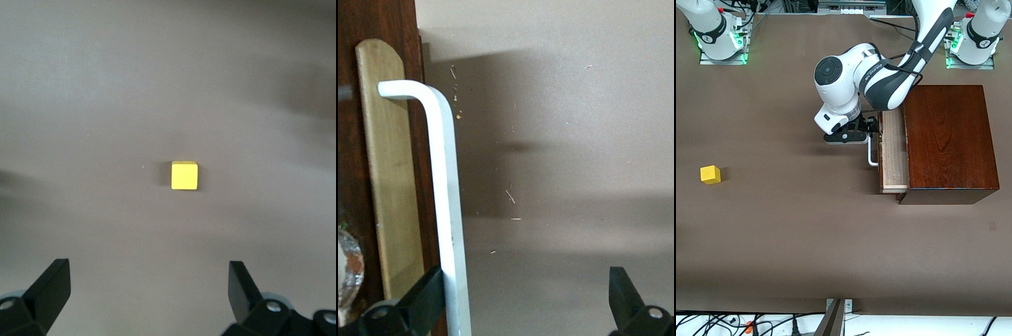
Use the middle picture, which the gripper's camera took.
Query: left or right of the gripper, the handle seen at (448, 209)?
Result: Left
